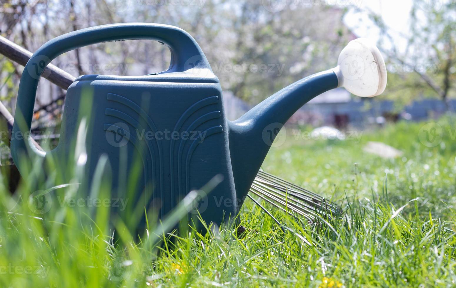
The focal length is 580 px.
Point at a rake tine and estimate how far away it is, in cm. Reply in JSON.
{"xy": [294, 192], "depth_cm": 98.5}
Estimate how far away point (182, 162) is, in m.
0.817
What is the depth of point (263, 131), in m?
0.910
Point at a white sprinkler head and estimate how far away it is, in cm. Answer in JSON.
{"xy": [361, 68], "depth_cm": 94.5}
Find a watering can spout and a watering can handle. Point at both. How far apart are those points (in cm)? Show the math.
Watering can spout: at (293, 97), depth ≈ 93.2 cm
Watering can handle: at (89, 38), depth ≈ 81.5 cm
Offset across the image ≈ 31.0 cm
Depth offset = 93.2 - 81.5 = 11.7 cm
Total distance = sqrt(offset across the image^2 + depth offset^2) = sqrt(31.0^2 + 11.7^2) = 33.1 cm
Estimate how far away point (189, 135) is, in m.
0.816
